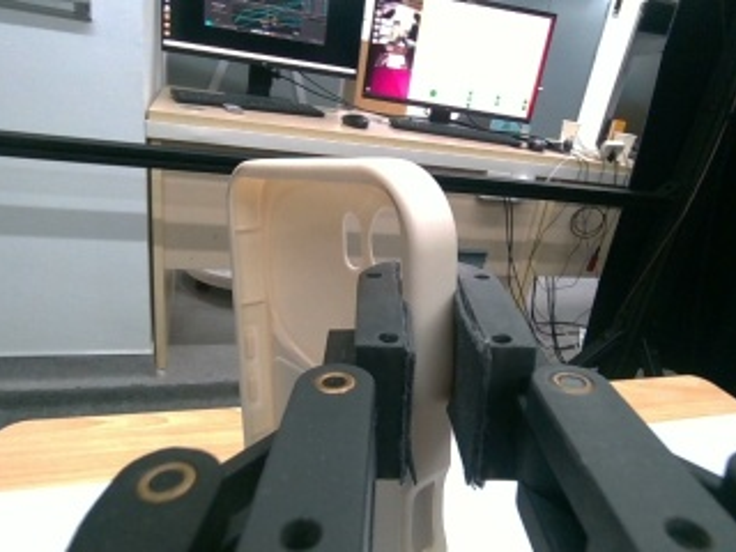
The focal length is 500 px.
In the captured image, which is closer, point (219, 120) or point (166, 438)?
point (166, 438)

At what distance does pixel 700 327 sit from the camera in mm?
1458

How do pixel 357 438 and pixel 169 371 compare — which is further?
pixel 169 371

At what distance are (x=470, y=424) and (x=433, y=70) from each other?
5.825 ft

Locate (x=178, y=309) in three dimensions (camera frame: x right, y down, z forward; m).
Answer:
(-0.693, 0.122, 1.831)

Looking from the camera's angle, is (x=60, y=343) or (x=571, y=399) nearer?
(x=571, y=399)

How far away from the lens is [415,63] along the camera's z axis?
1674 mm

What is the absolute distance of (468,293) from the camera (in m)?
0.095

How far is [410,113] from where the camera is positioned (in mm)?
1843

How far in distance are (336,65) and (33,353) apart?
1236 millimetres

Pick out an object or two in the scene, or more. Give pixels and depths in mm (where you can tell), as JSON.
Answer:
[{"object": "black bar", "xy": [58, 143], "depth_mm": 893}, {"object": "cream plastic panel", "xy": [330, 286]}, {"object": "wooden desk", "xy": [265, 123], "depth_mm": 1299}]

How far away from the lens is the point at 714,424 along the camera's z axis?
1.728ft

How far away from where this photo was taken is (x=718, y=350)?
146.2 centimetres

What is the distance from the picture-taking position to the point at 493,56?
169.8 cm

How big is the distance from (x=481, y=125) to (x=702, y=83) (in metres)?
0.742

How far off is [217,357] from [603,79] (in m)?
3.149

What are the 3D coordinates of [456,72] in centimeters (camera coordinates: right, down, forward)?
(30.5, -70.0, 170.5)

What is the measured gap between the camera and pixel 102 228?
4.103 ft
